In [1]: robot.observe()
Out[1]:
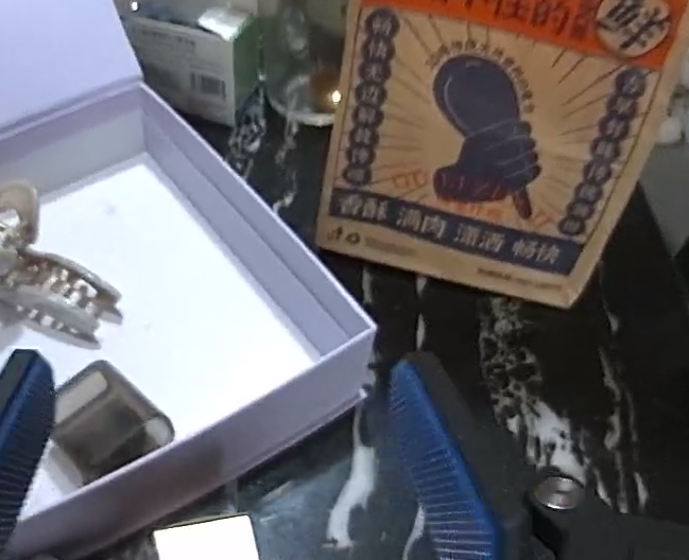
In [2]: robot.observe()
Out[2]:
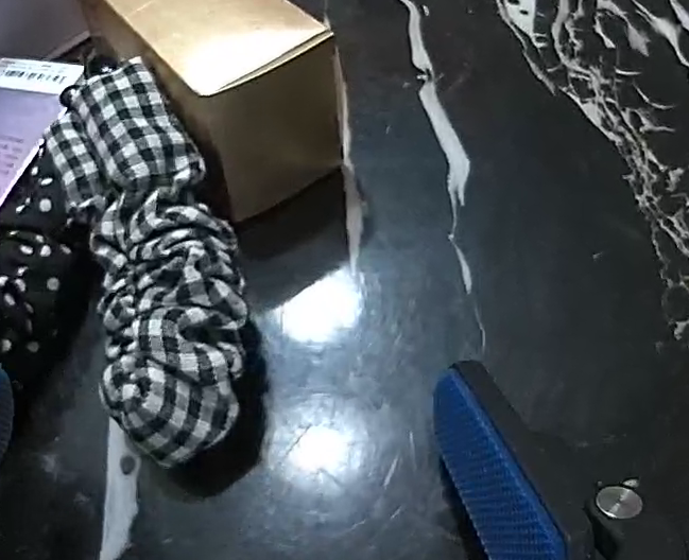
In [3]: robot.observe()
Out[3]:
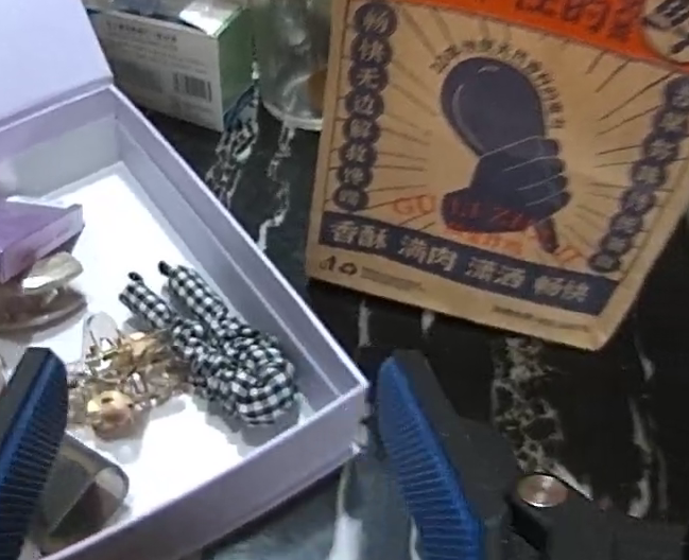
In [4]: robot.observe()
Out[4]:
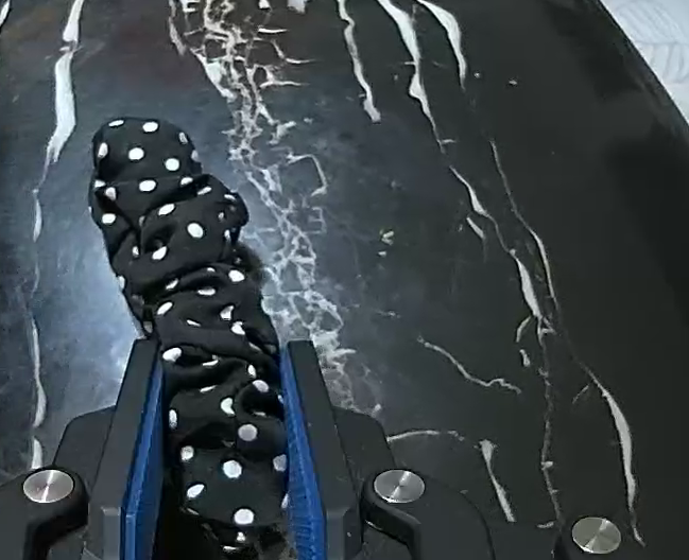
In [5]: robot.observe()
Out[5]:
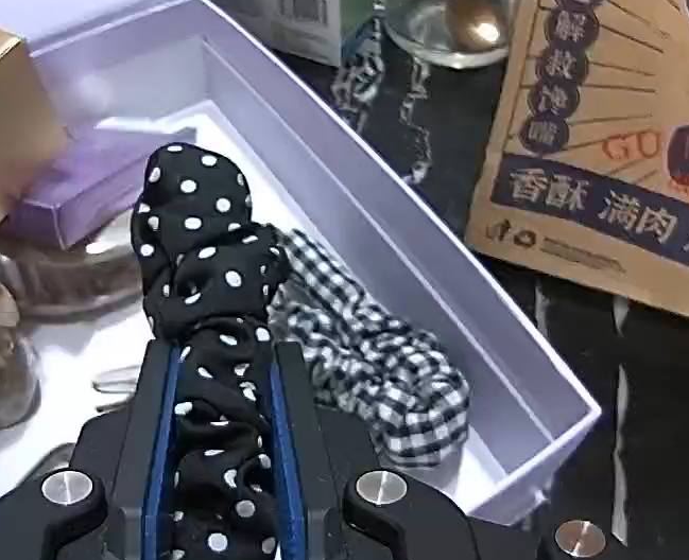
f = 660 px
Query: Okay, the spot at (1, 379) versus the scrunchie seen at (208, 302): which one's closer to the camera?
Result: scrunchie seen at (208, 302)
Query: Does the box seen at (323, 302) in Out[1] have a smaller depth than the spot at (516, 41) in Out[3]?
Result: No
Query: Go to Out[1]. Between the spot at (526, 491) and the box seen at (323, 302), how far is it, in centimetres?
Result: 22.1
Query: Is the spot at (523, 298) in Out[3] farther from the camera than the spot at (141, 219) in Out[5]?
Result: Yes
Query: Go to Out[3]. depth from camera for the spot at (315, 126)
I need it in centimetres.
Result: 39.5
